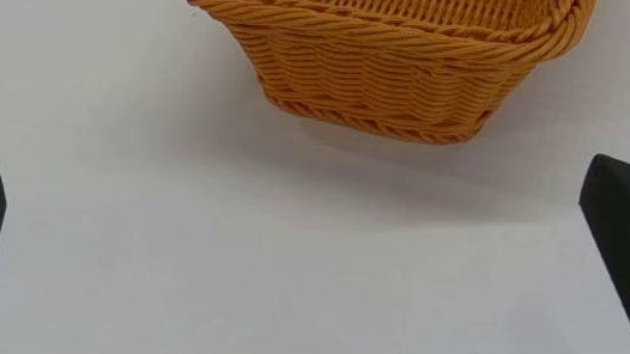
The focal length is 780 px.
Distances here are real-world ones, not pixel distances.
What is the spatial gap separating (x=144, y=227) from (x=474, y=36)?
0.18 meters

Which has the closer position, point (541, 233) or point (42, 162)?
point (541, 233)

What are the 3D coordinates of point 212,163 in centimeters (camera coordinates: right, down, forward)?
(-5.6, -0.7, 41.6)

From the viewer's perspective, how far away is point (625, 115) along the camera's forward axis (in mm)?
435

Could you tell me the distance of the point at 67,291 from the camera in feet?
1.17

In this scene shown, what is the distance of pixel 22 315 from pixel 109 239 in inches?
2.24

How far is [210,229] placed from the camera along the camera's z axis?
0.38 m

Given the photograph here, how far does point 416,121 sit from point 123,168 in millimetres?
158

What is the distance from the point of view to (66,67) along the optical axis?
48.2cm

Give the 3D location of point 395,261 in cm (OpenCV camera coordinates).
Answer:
(3.7, 4.0, 36.6)

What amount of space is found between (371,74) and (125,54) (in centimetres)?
18.5

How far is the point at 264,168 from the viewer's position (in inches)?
16.23

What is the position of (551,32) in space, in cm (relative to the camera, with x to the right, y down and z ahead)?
(10.0, -6.1, 34.4)

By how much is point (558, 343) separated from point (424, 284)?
62mm

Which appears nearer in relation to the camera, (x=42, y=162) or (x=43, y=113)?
(x=42, y=162)

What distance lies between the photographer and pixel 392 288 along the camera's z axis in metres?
0.35

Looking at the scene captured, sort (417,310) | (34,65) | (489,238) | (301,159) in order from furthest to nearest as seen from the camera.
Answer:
(34,65), (301,159), (489,238), (417,310)

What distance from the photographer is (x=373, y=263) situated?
365mm

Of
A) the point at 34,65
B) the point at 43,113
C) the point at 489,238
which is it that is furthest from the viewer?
the point at 34,65

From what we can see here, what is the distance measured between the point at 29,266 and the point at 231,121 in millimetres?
140

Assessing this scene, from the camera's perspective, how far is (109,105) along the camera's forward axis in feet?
1.49

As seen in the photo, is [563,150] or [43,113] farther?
[43,113]

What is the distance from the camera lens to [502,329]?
33.7cm
